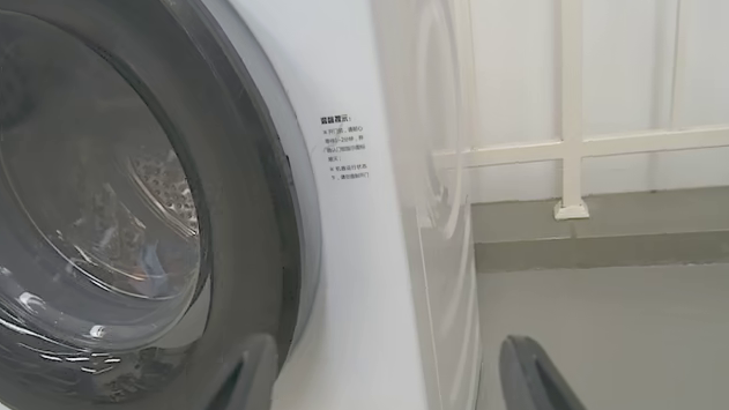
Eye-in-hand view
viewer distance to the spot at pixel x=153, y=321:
0.528 m
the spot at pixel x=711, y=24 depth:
1.051 m
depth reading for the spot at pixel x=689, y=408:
0.725 m
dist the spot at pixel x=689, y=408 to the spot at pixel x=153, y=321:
0.682 m
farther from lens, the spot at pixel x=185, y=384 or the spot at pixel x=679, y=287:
the spot at pixel x=679, y=287
